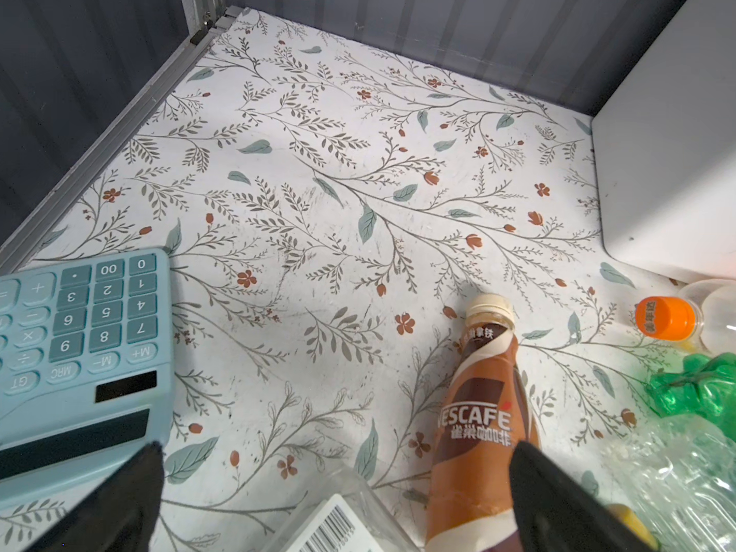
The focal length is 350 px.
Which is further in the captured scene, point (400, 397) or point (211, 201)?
point (211, 201)

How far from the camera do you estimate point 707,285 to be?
0.298 meters

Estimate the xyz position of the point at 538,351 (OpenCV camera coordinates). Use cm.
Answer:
(13.2, 5.5, 29.0)

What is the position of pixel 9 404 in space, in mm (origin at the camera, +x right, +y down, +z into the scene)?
(-200, 67, 178)

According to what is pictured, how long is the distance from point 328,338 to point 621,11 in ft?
1.482

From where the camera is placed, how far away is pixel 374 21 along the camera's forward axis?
44.7 centimetres

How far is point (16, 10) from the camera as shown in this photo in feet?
0.792

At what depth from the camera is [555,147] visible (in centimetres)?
40.9

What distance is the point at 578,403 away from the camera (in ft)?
0.908

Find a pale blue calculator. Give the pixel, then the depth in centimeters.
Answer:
(53, 368), 19.0 centimeters

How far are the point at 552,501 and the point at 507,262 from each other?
0.261 m

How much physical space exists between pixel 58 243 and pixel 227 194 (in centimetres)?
13.2

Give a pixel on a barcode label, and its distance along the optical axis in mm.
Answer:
(322,537), 172 mm

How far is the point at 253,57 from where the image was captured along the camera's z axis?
38.5cm

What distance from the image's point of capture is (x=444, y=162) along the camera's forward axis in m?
0.365

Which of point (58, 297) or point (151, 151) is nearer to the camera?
point (58, 297)

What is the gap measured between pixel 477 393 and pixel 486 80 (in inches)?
16.54

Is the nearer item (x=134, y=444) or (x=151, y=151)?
(x=134, y=444)

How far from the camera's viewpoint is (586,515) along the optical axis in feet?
0.244
